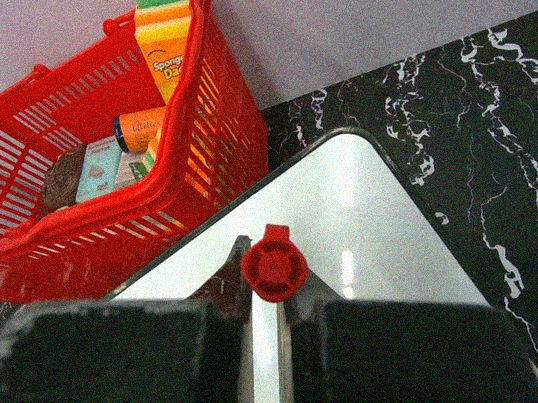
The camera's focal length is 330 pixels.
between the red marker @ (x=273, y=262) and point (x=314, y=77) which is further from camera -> Point (x=314, y=77).
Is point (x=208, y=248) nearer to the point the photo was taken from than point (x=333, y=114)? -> Yes.
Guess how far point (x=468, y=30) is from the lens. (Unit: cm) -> 46.1cm.
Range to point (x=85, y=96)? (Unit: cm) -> 50.6cm.
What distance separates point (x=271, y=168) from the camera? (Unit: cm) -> 51.1cm.
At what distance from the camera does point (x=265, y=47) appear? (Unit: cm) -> 48.7cm.
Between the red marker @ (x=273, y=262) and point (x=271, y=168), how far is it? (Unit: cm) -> 43.1cm.
